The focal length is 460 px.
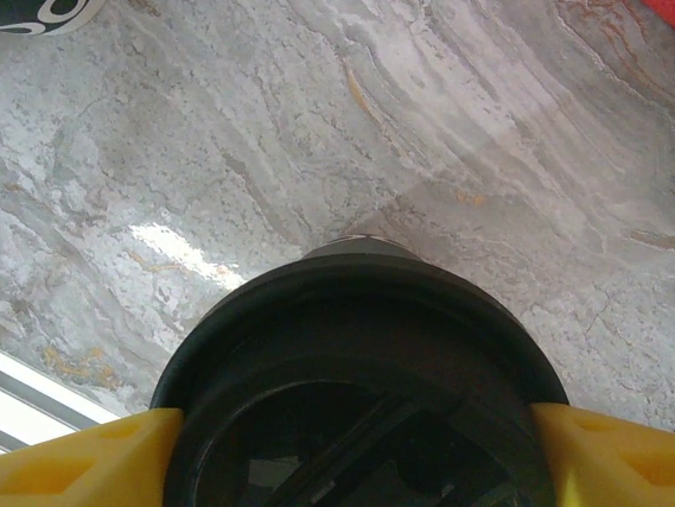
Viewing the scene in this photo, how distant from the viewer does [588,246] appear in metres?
0.188

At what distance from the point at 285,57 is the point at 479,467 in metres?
0.158

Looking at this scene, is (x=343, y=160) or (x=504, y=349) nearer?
(x=504, y=349)

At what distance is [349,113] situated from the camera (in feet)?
0.600

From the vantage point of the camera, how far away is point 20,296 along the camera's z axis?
21.0 centimetres

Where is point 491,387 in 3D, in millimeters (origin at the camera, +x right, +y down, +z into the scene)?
(26, 22, 76)

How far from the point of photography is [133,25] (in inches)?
7.12

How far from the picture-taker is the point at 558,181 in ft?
0.601

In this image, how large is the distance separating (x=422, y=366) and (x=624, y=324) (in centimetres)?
16.6

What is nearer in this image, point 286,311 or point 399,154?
point 286,311

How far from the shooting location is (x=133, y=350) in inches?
8.38

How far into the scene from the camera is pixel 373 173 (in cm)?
18.8

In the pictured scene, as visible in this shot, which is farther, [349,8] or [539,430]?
[349,8]

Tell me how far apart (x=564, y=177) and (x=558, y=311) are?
5.7 centimetres

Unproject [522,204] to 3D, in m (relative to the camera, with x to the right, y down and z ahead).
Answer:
(0.075, -0.020, 0.186)

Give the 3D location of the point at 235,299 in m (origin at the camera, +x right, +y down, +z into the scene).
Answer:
(-0.019, 0.008, 0.086)

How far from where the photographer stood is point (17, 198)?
0.656 ft

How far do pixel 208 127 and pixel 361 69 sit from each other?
65mm

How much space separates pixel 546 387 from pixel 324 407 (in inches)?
1.70

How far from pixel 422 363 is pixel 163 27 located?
17.1 cm

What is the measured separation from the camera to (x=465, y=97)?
17.9 cm
